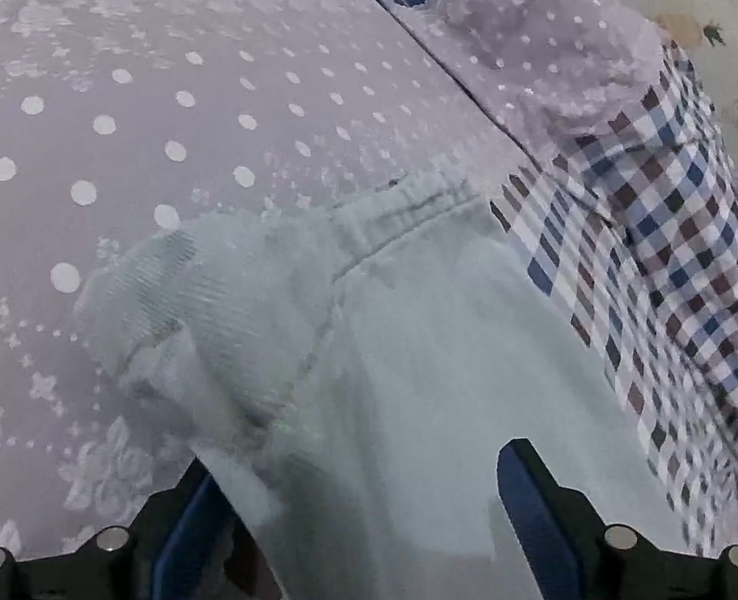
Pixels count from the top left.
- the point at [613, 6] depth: 40cm
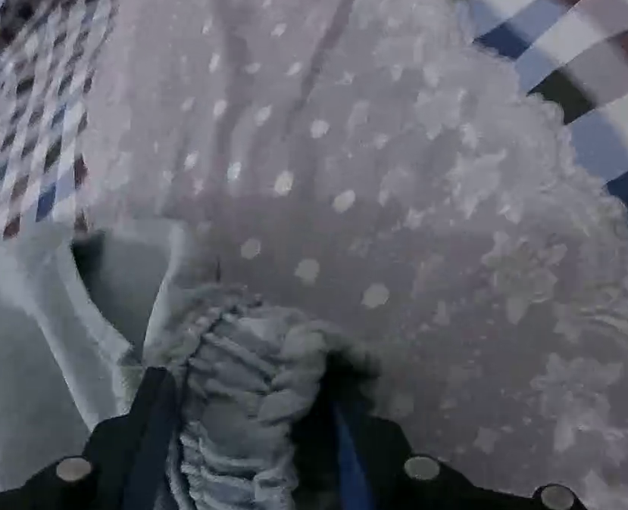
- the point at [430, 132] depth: 16cm
